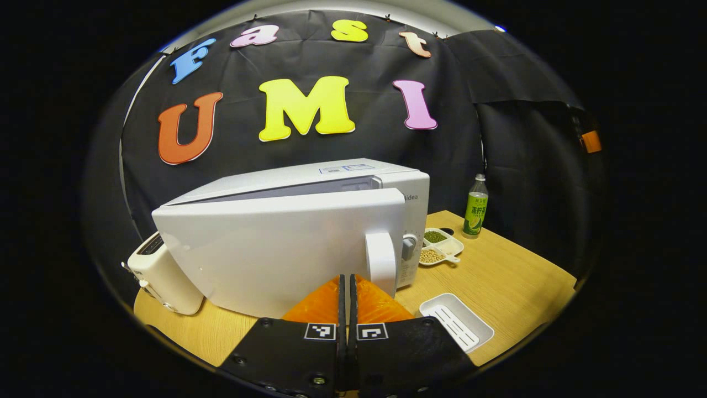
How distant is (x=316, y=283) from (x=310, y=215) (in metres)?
0.086

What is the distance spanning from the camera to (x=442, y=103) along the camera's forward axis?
0.624 m

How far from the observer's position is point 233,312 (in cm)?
19.9

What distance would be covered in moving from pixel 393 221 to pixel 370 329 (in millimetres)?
97

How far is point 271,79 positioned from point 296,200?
2.070 ft

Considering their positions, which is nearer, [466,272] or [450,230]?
[466,272]

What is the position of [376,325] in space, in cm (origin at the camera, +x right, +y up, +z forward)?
(1.2, -6.7, 6.4)

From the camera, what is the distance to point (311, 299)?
9.9cm

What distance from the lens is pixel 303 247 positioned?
14.2 centimetres

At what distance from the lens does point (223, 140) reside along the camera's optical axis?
0.435m

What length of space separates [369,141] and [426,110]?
1.096ft

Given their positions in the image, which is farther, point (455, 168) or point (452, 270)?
point (455, 168)

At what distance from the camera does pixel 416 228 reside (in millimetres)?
219

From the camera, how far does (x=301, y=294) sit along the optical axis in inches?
6.50

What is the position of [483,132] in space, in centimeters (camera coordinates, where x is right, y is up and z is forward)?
(64.2, 38.8, 62.4)

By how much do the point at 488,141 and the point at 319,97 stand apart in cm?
77.9

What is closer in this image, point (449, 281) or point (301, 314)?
point (301, 314)

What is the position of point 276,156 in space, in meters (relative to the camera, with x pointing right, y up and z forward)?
(-0.248, 0.171, 0.525)

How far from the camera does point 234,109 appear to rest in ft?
1.385

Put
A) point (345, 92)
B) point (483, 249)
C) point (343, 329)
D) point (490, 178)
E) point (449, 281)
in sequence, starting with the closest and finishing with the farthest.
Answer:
point (343, 329) → point (449, 281) → point (483, 249) → point (345, 92) → point (490, 178)

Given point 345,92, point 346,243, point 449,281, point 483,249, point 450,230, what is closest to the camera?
point 346,243

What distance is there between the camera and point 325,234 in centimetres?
13.9

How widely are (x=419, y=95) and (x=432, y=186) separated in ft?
1.526
